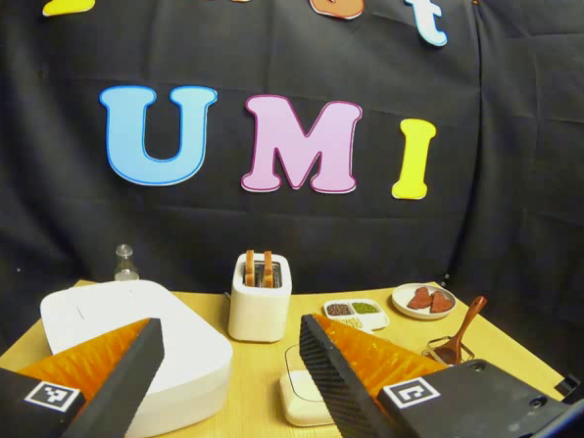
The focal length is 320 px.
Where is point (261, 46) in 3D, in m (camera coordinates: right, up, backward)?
(-0.066, 0.552, -0.764)

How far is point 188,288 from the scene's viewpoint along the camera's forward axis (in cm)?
90.1

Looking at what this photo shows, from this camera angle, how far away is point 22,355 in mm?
416

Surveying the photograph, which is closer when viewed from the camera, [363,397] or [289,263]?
[363,397]

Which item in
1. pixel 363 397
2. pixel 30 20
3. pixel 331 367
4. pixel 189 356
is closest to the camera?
pixel 363 397

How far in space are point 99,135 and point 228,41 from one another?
1.616ft

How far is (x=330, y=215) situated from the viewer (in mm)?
939

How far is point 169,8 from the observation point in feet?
2.192

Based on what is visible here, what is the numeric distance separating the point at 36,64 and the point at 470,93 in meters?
1.478

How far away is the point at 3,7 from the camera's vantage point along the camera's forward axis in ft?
1.476

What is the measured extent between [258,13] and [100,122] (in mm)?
604

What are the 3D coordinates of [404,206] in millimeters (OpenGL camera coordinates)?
(370, 37, -983)

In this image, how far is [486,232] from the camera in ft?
2.958

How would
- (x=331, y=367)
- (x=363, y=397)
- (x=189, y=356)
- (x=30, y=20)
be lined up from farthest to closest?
(x=30, y=20)
(x=189, y=356)
(x=331, y=367)
(x=363, y=397)

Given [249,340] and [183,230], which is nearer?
[249,340]

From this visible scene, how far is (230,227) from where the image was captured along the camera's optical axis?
35.01 inches

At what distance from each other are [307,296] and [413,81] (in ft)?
2.698

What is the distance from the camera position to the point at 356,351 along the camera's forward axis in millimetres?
120

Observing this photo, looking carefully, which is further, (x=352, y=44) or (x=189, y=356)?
(x=352, y=44)

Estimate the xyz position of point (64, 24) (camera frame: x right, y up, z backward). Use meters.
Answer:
(-0.675, 0.674, -0.591)

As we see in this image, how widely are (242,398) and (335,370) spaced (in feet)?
1.656

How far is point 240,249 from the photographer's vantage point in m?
0.914

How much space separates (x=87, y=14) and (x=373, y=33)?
0.919 metres
